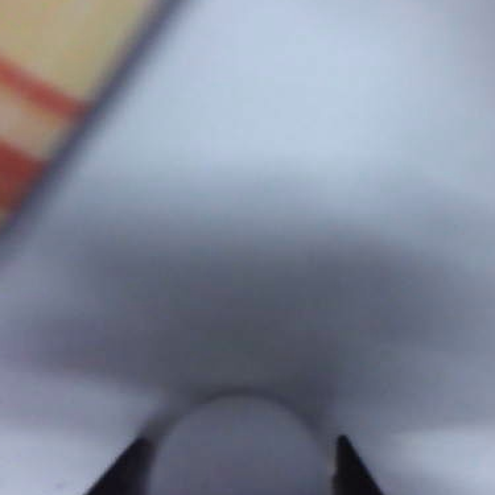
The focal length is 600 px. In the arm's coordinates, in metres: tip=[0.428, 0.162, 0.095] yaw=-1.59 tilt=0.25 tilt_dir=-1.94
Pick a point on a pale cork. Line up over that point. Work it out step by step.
Pale cork: pixel (238, 457)
Where the gripper would land: (247, 445)
Offset right in the picture ≈ -0.002 m
Offset up in the picture ≈ 0.006 m (measured in the arm's xy plane; from this camera angle, the point appears below the landing spot)
Picture right, in the arm's axes = (cos(yaw), sin(yaw)) = (cos(-1.59), sin(-1.59)) = (-0.019, -1.000)
Picture up, in the arm's axes = (-sin(yaw), cos(yaw)) = (1.000, -0.019)
Move = offset right · picture right + offset up · picture up = -0.002 · (-0.019, -1.000) + 0.006 · (1.000, -0.019) = (0.006, 0.002) m
New position = tip + move = (0.428, 0.162) + (0.006, 0.002) = (0.434, 0.164) m
Length of the move = √(0.006² + 0.002²) = 0.006 m
Lined up before the move (within 0.02 m)? 0.006 < 0.02, so yes
